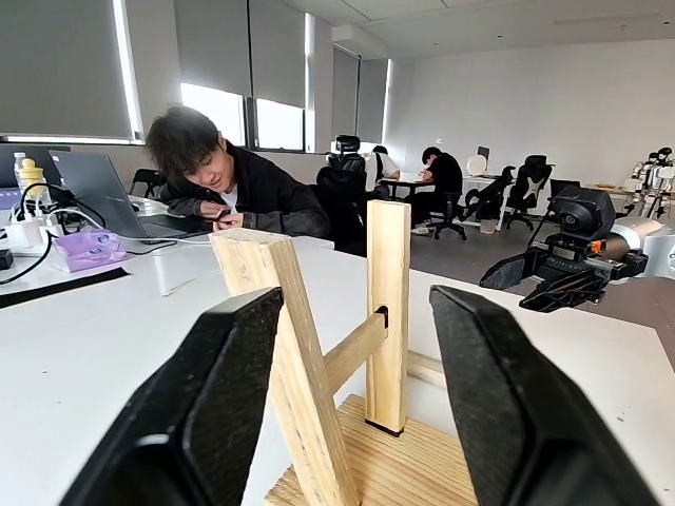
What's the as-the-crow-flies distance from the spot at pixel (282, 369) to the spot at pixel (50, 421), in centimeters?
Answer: The distance separating the spot at pixel (282, 369) and the spot at pixel (50, 421) is roughly 32.7 centimeters.
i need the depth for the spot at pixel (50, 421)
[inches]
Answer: The depth of the spot at pixel (50, 421) is 12.8 inches.
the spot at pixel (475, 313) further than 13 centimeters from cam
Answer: No
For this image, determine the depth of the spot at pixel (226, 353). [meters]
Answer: Measured from the camera, the spot at pixel (226, 353) is 0.063 meters away.
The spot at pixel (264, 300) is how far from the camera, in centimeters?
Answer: Measured from the camera, the spot at pixel (264, 300) is 8.6 centimeters away.
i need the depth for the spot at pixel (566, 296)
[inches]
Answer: Looking through the camera, the spot at pixel (566, 296) is about 11.4 inches away.
